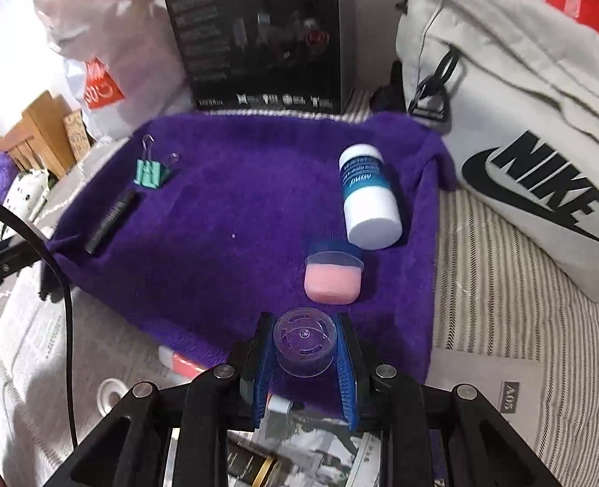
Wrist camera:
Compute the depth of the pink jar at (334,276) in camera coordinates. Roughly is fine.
~6 inches
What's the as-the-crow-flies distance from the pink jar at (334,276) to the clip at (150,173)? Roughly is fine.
~9 inches
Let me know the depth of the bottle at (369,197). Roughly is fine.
~6 inches
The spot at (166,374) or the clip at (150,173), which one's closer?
the spot at (166,374)
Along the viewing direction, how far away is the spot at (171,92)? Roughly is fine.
~12 inches
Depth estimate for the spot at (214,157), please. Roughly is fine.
~10 inches
